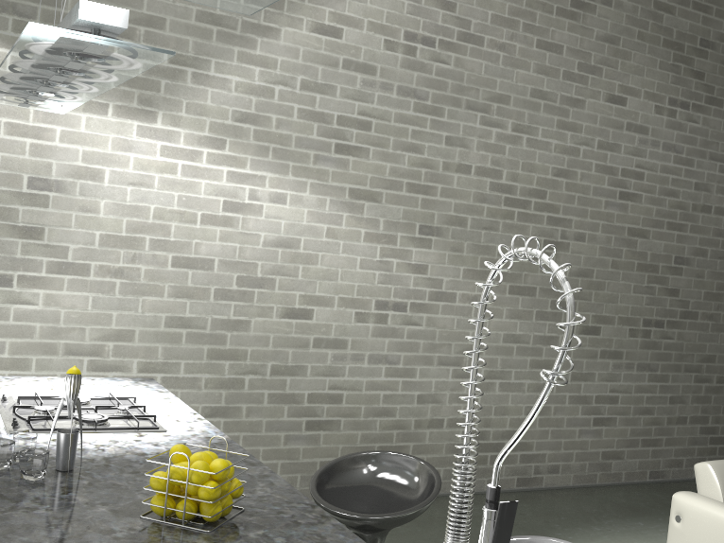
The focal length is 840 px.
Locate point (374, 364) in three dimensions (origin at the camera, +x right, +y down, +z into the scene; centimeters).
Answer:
(8, 61, 549)

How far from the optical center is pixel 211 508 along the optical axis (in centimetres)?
199

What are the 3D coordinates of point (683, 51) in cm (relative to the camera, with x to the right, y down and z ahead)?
(254, -173, 658)

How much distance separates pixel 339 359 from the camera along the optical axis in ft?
17.6

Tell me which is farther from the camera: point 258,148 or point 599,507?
point 599,507

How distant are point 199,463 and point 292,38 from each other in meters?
3.56

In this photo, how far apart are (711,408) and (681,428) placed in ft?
1.20

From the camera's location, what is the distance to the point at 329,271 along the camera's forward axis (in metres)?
5.27

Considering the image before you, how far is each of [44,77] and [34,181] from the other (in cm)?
234

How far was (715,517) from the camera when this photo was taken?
425cm

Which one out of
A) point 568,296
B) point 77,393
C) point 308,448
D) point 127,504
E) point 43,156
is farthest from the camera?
point 308,448

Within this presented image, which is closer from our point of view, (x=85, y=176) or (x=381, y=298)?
(x=85, y=176)

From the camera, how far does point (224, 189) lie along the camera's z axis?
4.91 m

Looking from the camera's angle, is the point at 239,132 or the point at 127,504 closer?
the point at 127,504

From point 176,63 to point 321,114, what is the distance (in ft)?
3.07

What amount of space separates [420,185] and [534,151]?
99 cm

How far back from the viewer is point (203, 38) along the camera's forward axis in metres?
4.78

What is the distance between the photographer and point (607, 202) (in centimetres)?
633

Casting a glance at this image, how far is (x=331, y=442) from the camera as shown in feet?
17.6

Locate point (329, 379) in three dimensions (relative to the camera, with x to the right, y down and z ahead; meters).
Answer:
(-0.21, 0.69, 5.34)

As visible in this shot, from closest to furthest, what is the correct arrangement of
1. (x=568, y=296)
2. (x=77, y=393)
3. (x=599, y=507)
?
1. (x=568, y=296)
2. (x=77, y=393)
3. (x=599, y=507)

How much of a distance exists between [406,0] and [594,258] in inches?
94.4

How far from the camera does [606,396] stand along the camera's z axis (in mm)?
6485
